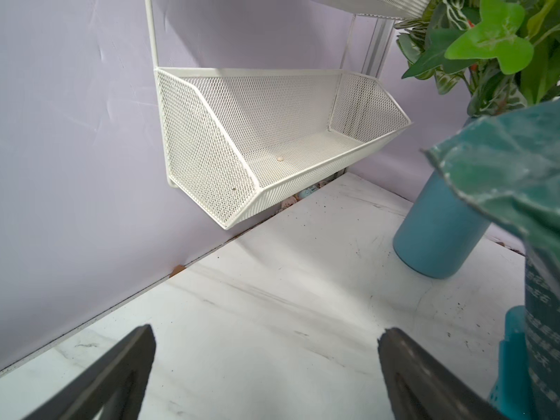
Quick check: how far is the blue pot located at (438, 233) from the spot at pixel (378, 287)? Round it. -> 11 centimetres
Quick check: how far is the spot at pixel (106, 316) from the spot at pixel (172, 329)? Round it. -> 7 centimetres
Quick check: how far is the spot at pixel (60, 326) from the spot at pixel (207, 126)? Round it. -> 28 centimetres
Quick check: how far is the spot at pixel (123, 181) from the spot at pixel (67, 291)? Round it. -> 14 centimetres
